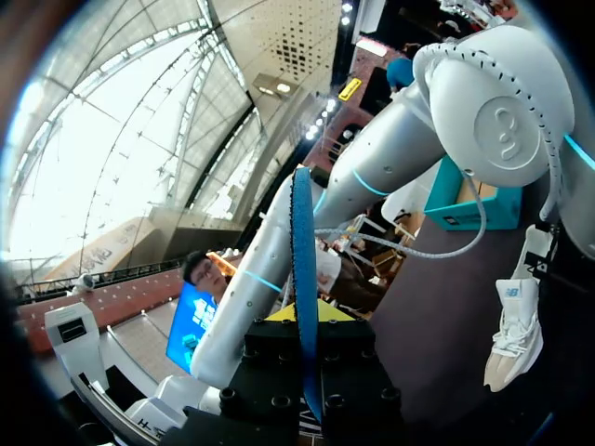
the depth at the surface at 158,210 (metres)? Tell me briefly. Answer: Approximately 3.80 meters.
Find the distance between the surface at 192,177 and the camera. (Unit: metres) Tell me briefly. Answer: Close to 4.66 meters.
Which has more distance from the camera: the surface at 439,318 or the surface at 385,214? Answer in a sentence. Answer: The surface at 385,214, it's more distant.
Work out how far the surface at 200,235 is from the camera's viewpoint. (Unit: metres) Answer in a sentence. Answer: It's 5.68 meters away.
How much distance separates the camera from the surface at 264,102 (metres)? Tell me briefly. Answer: Close to 5.52 meters.
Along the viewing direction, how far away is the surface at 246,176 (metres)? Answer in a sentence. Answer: I'd estimate 6.47 meters.
